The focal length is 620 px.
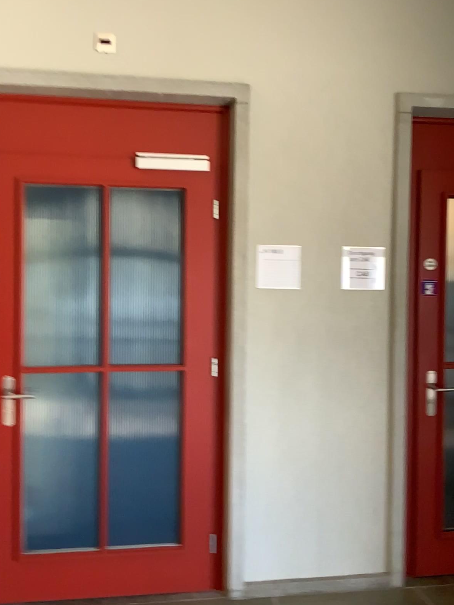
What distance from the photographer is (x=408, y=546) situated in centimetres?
321

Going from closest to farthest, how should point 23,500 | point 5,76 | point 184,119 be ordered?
point 5,76, point 184,119, point 23,500

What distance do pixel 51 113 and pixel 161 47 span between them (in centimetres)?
61

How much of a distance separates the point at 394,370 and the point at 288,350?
0.56 m

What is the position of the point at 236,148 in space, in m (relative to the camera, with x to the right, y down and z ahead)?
(0.04, -0.74, 2.96)

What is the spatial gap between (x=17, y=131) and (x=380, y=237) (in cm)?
183

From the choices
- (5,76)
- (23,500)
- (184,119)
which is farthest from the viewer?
(23,500)

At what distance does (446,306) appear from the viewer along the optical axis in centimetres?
321

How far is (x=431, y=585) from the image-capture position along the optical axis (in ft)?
10.5

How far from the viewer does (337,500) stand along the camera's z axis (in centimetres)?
312

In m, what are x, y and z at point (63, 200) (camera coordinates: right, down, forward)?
(-1.00, -0.63, 3.75)

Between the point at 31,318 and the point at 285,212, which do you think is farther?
the point at 31,318

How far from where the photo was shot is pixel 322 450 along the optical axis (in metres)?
3.09

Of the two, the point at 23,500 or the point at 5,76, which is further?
the point at 23,500

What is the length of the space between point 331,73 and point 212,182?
31.0 inches

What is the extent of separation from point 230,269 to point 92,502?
71.5 inches

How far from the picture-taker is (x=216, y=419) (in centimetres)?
307

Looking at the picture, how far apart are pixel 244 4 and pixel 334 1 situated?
45cm

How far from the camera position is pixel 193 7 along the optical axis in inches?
113

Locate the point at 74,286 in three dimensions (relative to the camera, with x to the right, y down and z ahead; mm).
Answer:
(-748, -77, 3020)

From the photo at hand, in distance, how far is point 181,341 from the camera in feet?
10.00

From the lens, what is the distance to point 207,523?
10.1 ft

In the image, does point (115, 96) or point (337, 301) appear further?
point (337, 301)
